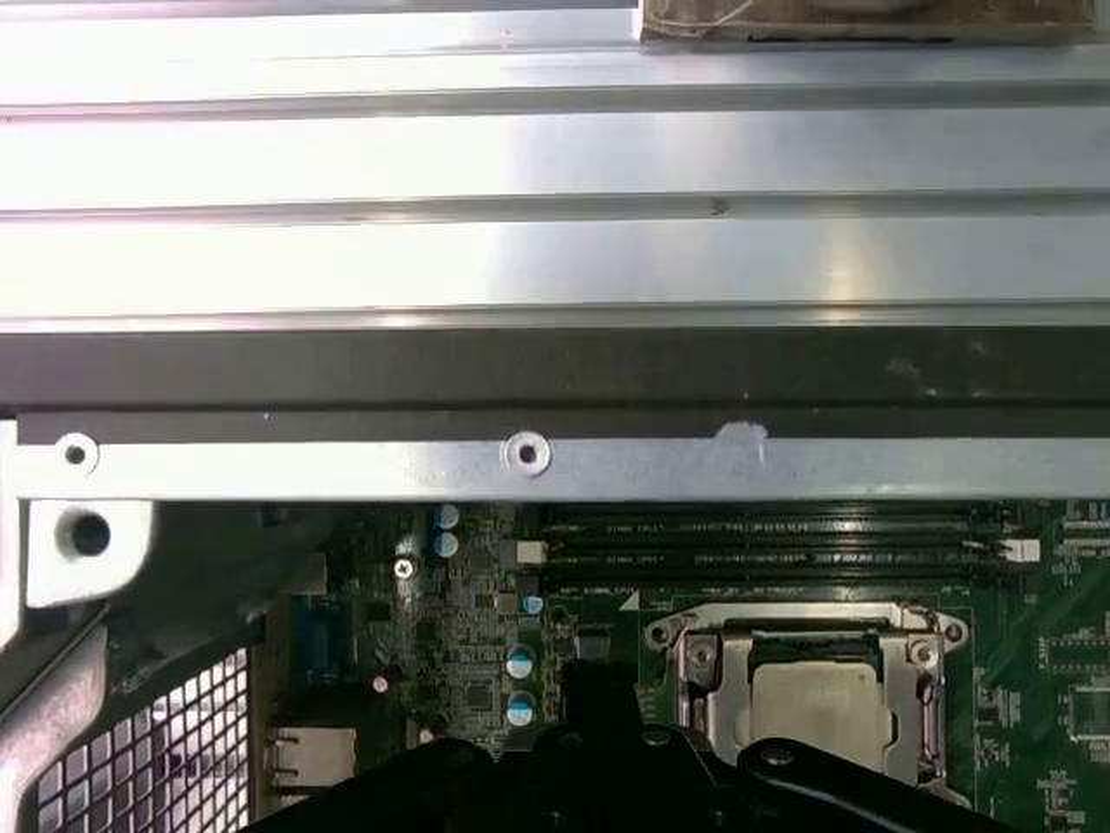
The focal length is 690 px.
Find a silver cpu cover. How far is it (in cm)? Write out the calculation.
Location: (838, 677)
Edges: (677, 687), (942, 701)
Span in the image = sqrt((942 - 677)**2 + (701 - 687)**2) = 265 px
Real span ~ 8.2 cm
Depth = focal length * real span / span in the image = 690 * 8.2 / 265 = 21.4 cm
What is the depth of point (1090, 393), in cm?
7.2
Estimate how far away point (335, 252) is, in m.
0.250
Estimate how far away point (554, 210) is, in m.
0.251
